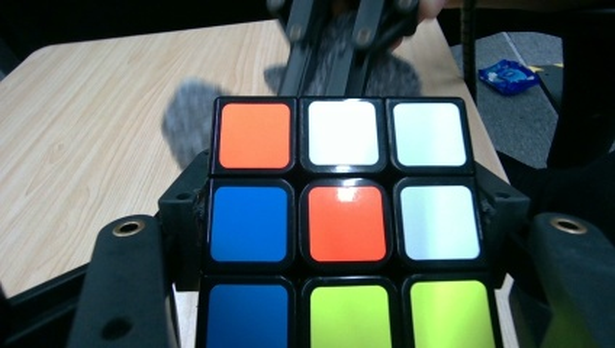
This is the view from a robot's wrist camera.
Which of the wooden table seen at 87,123 and point 61,225 is at the greater distance from the camera? Format: JSON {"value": "wooden table seen at 87,123"}
Which of point 103,151 and point 437,315 is at the greater distance from the camera? Format: JSON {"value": "point 103,151"}
Say the depth of point 324,208. Report lengths in cm. Format: JSON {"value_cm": 7.5}
Not the pixel distance, the real one: how far is point 61,225 from point 450,228? Report lengths in cm. Format: JSON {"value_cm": 30.7}
i need the depth for point 74,305
Report lengths in cm. Format: JSON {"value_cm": 6.3}
